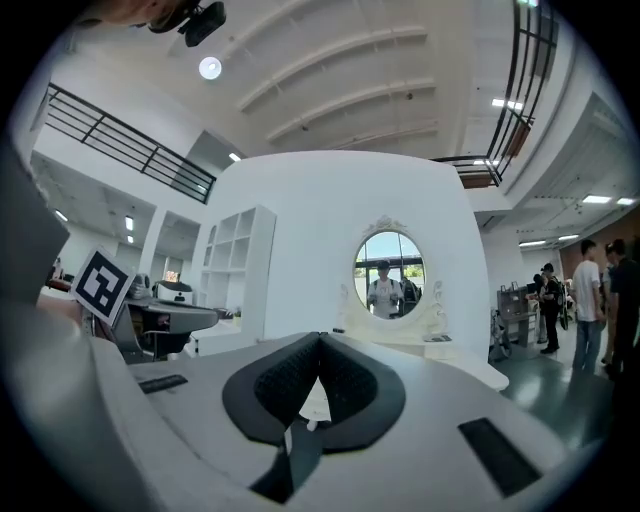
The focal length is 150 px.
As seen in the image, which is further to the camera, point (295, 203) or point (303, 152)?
point (303, 152)

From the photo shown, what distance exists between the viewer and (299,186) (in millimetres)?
1492

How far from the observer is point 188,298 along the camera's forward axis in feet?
5.788

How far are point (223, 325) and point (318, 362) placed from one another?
1.408 m

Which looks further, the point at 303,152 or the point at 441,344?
the point at 303,152

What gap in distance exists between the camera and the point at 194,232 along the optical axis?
2931mm

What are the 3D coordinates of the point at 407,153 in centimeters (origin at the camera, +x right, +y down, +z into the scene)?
(279.3, -326.2, 390.6)

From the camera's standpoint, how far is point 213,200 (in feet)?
8.671

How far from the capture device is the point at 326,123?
152.12 inches

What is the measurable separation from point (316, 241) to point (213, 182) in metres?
3.680

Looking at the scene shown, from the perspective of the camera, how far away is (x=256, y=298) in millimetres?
1216

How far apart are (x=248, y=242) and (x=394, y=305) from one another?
1.270 m

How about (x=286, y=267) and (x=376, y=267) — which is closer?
(x=376, y=267)

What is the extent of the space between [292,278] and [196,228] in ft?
10.026

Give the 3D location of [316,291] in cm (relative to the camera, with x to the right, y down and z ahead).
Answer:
(-2.8, 26.6, 108.5)

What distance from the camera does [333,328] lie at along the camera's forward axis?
94.3cm

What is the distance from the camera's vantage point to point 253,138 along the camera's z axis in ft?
13.567

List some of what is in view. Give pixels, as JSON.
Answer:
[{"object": "mirror", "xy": [388, 270]}]
